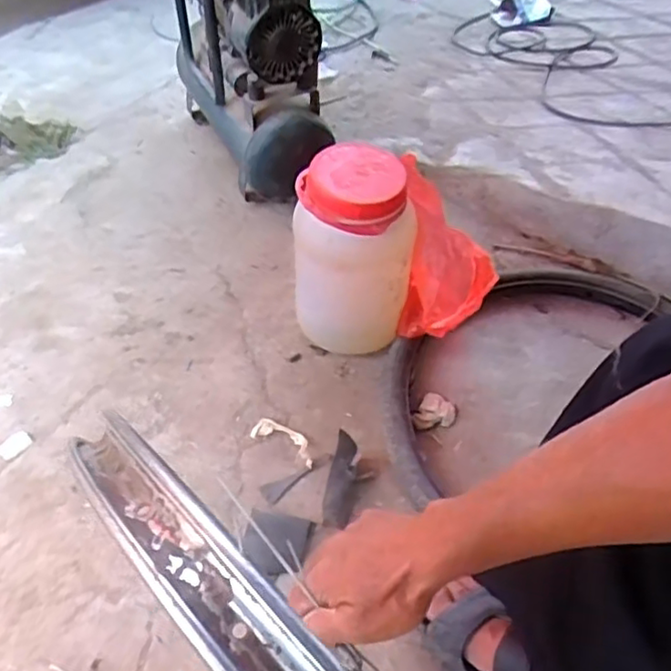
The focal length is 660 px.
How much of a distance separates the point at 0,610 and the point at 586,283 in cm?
96.8

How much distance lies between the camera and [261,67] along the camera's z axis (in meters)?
1.03

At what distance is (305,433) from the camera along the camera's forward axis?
0.92m

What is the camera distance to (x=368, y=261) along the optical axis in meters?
0.87

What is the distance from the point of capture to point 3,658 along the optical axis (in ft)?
2.38

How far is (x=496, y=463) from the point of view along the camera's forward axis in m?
0.90

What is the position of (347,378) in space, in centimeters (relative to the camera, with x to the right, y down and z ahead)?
(1.8, 6.4, 97.6)

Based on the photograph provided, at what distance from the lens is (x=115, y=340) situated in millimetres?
1027

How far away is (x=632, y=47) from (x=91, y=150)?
4.241ft

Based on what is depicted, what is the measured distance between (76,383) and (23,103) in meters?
0.94

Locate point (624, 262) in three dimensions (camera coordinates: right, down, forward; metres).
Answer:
(0.496, -0.126, 1.133)

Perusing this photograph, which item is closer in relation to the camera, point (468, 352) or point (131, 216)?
point (468, 352)

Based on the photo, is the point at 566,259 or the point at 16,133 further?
the point at 16,133

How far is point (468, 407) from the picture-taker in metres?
0.96

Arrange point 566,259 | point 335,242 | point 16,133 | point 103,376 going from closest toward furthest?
point 335,242
point 103,376
point 566,259
point 16,133

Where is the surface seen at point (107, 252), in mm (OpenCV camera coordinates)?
(-397, -143, 1146)

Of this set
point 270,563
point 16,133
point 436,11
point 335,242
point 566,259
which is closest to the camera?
point 270,563

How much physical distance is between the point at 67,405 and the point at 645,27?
169.4 centimetres

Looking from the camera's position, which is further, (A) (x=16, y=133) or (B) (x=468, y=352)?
(A) (x=16, y=133)

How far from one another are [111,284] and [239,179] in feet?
0.99

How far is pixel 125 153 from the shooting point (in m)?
1.32

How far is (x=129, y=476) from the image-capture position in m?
0.35

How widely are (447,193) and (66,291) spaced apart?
0.71 m
